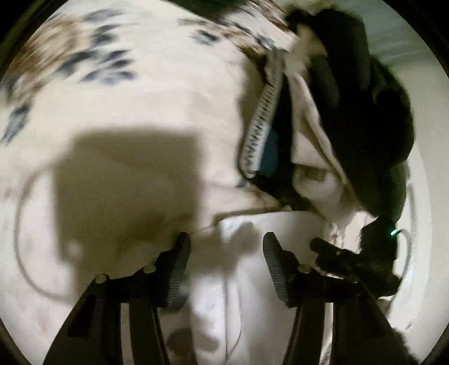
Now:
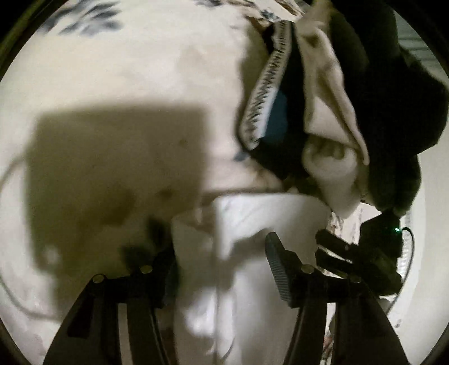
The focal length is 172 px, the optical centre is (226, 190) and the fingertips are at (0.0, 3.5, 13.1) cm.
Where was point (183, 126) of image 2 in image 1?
[193, 159]
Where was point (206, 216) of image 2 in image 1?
[214, 234]
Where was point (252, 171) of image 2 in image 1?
[252, 195]
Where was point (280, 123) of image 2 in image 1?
[272, 156]
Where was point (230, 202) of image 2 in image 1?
[234, 221]
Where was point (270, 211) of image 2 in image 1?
[268, 226]
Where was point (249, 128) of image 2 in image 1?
[247, 162]
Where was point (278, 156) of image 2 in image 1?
[273, 180]
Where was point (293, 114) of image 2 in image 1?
[285, 144]
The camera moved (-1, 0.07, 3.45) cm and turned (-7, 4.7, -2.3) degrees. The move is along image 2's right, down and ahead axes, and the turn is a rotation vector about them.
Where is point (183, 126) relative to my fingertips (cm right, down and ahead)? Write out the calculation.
Match in image 1: (193, 159)
Lens distortion: too large to triangulate
Estimated depth ≈ 11.2 cm
Right of the camera ≈ -3.0 cm
Down from the camera ≈ -4.5 cm
From the fingertips = (right, down, depth) - fingertips = (-3.0, -4.5, 11.2) - (0.0, 3.5, 13.1) = (-3.0, -8.0, -1.9) cm
Would closing now pinch that exact spot? no
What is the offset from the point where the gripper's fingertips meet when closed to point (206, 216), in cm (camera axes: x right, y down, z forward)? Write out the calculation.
Match in image 1: (214, 234)
Lens distortion: small
Without the rotation = (214, 234) rotated by (7, -4.7, 2.3) degrees = (199, 212)
Parallax in x = 199 - 206 = -7 px, too small to triangulate
Estimated depth ≈ 11.4 cm
Right of the camera = (x - centre x) * depth / focal length = (206 - 226) * 11.4 / 172 = -1.3 cm
Down from the camera = (y - centre y) * depth / focal length = (216 - 190) * 11.4 / 172 = 1.7 cm
From the fingertips = (right, down, depth) - fingertips = (-1.3, 1.7, 11.4) - (0.0, 3.5, 13.1) = (-1.3, -1.8, -1.7) cm
Would closing now pinch that exact spot? no
